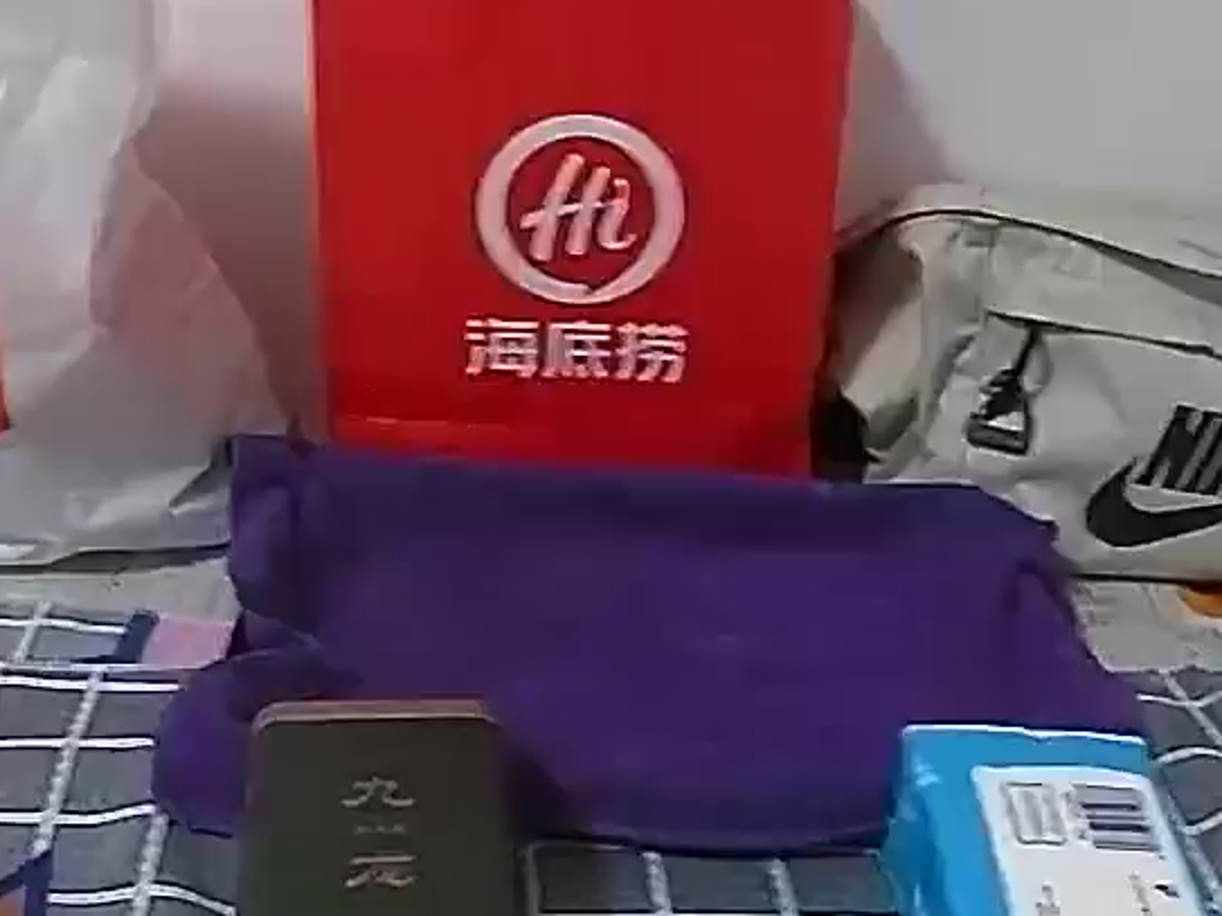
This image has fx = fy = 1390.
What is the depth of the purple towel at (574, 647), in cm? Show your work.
Real span ~ 34.2 cm
Edge pixels: (235, 633), (1106, 670)
Apparent span = sqrt((1106 - 235)**2 + (670 - 633)**2) = 872 px
Distance = focal length * real span / apparent span = 1390 * 34.2 / 872 = 54.5 cm
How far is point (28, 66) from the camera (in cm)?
47.0
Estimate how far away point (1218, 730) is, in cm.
52.5
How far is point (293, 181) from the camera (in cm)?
68.2
